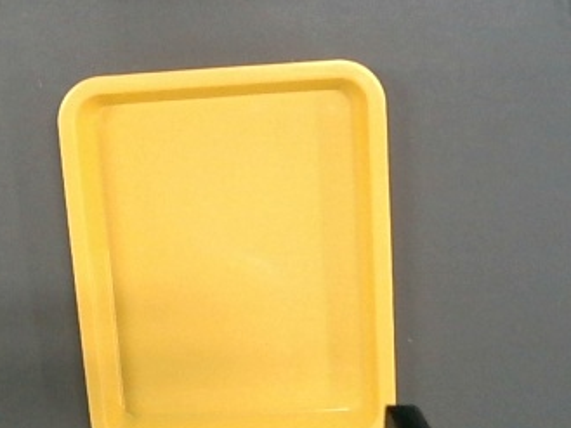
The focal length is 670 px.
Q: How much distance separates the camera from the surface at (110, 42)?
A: approx. 0.552 m
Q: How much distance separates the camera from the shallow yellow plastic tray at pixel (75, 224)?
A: approx. 0.546 m
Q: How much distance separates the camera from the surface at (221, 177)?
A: approx. 0.573 m
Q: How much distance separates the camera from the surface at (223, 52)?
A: approx. 0.556 m
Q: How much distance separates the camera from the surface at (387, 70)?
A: approx. 0.564 m
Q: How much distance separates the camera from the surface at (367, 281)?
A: approx. 0.586 m
